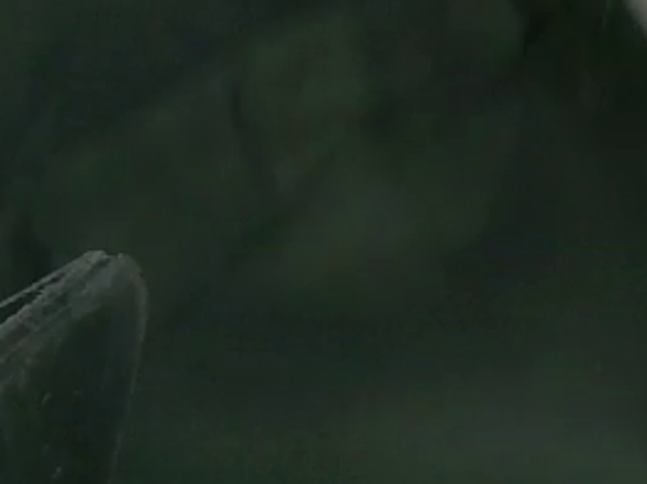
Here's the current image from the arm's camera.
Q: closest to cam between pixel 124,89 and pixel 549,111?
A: Pixel 124,89, I think.
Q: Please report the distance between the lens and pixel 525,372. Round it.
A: Looks like 32cm.
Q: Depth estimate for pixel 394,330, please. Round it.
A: 32cm from the camera.
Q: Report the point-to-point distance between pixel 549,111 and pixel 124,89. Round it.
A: 16cm
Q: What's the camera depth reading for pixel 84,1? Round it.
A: Pixel 84,1 sits about 31cm away.
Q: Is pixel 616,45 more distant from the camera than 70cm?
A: Nope
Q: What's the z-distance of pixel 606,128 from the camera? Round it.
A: 36cm or so.
